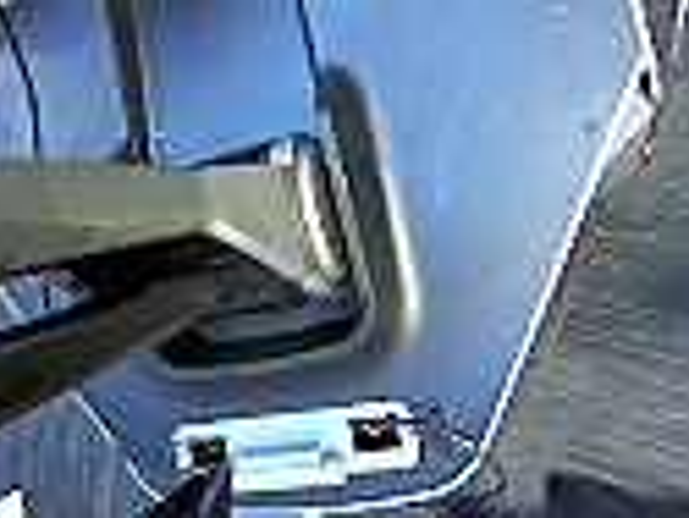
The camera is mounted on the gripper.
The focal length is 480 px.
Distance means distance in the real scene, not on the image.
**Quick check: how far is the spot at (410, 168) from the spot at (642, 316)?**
Approximately 407 millimeters.

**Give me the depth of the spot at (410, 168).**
Approximately 391 millimeters.

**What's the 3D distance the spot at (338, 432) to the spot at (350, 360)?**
Approximately 65 millimeters.

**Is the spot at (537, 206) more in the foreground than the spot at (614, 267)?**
Yes.

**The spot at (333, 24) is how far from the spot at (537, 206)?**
Approximately 219 millimeters.

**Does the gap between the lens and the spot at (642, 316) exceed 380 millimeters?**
Yes.

